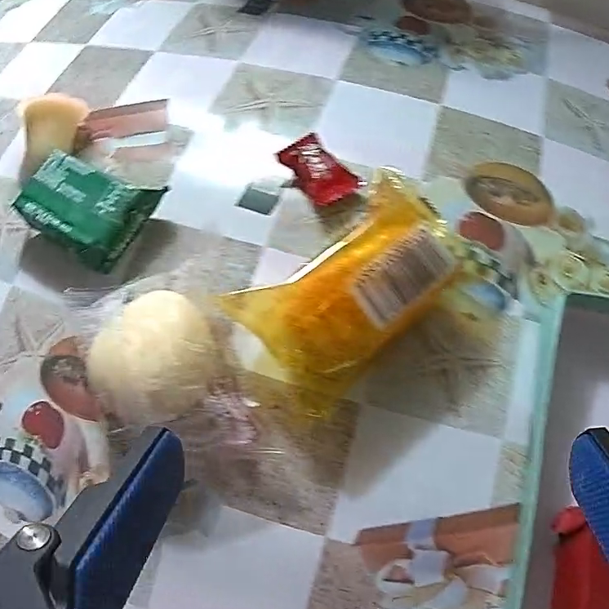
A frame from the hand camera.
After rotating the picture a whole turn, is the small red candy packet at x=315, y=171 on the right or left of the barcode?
left
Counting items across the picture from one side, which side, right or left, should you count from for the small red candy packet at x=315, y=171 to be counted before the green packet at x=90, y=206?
right
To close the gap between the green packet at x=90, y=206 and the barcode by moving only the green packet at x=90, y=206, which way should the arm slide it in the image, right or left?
right
